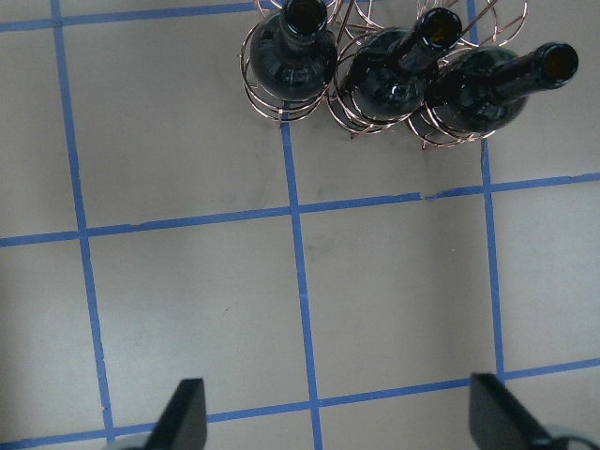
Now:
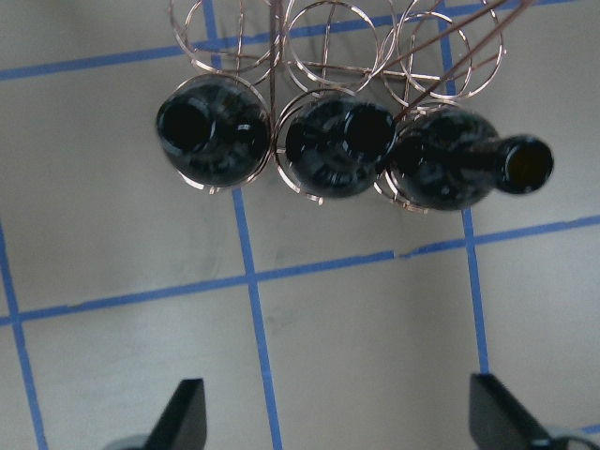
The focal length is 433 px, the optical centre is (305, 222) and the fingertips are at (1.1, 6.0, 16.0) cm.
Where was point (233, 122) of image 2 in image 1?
[321, 37]
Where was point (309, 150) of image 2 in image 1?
[376, 69]
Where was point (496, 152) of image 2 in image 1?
[532, 58]
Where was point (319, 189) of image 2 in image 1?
[377, 104]
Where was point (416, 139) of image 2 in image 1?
[458, 71]
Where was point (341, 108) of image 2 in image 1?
[400, 34]
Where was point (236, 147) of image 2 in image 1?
[317, 62]
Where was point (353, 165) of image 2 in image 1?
[410, 78]
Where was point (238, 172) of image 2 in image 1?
[309, 88]
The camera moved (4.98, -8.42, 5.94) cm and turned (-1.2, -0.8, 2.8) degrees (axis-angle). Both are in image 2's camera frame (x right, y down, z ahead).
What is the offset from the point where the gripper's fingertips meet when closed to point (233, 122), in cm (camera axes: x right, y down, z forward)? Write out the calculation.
Match in image 1: (321, 37)
Lens distortion: small
Without the rotation = (321, 37) rotated by (1.2, 0.8, -2.8) degrees = (318, 25)
Parallax in y = 25 - 122 = -97 px
Pixels from centre = 25 - 222 = -197 px
Depth = (focal length * move down - pixels from centre * move ahead) / parallax = (433 * (-8.42) - (-197) * 5.94) / (-97) = (-3645.86 - (-1170.18)) / (-97) = -2475.68 / (-97) = 25.5 cm
Right of the camera = (x - centre x) * depth / focal length = (233 - 305) * 25.5 / 433 = -4.2 cm
Down from the camera = (y - centre y) * depth / focal length = (122 - 222) * 25.5 / 433 = -5.9 cm
From the fingertips = (right, down, depth) - fingertips = (-4.2, -5.9, 25.5) - (1.1, 6.0, 16.0) = (-5.3, -11.9, 9.5) cm
Between the fingers? no
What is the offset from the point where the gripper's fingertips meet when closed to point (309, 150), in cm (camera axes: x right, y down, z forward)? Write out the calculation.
Match in image 1: (376, 69)
Lens distortion: small
Without the rotation = (376, 69) rotated by (1.2, 0.8, -2.8) degrees = (375, 55)
Parallax in y = 55 - 150 = -95 px
Pixels from centre = 55 - 222 = -167 px
Depth = (focal length * move down - pixels from centre * move ahead) / parallax = (433 * (-8.42) - (-167) * 5.94) / (-95) = (-3645.86 - (-991.98)) / (-95) = -2653.88 / (-95) = 27.9 cm
Right of the camera = (x - centre x) * depth / focal length = (309 - 305) * 27.9 / 433 = 0.3 cm
Down from the camera = (y - centre y) * depth / focal length = (150 - 222) * 27.9 / 433 = -4.6 cm
From the fingertips = (right, down, depth) - fingertips = (0.3, -4.6, 27.9) - (1.1, 6.0, 16.0) = (-0.8, -10.6, 11.9) cm
Between the fingers? no
